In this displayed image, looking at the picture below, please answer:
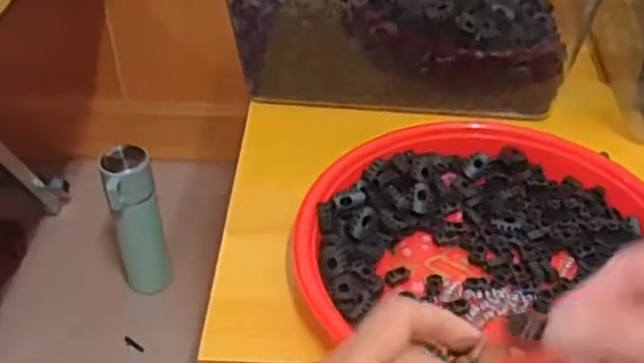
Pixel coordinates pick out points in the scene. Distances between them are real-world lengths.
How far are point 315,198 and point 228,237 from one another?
0.065 m

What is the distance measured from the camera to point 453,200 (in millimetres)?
495

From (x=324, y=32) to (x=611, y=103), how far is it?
0.248m

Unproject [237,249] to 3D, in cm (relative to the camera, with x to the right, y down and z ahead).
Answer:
(-5.7, 4.5, 48.0)

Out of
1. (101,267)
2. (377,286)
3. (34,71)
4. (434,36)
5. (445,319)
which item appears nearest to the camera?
(445,319)

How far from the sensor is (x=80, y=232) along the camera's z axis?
1.220 m

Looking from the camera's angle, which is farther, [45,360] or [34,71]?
[34,71]

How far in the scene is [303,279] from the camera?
0.420 metres

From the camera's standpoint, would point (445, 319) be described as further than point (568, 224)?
No

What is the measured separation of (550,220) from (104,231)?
0.904 metres

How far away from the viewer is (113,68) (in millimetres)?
1212

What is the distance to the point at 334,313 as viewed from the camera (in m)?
0.406

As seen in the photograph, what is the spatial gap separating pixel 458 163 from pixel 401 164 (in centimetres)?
5.3

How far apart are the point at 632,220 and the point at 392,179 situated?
0.159m

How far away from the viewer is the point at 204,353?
16.21 inches

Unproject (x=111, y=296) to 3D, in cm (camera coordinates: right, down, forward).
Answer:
(-32.2, 17.6, 110.1)

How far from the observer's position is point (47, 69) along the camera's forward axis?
1393 millimetres

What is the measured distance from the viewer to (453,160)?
0.530 m

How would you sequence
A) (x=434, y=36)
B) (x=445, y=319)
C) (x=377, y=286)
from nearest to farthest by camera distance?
(x=445, y=319)
(x=377, y=286)
(x=434, y=36)

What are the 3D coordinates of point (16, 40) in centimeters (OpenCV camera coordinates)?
(-57.2, -26.3, 135.0)

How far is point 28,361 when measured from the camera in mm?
1008

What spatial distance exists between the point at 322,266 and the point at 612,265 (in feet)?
0.600

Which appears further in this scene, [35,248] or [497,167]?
[35,248]
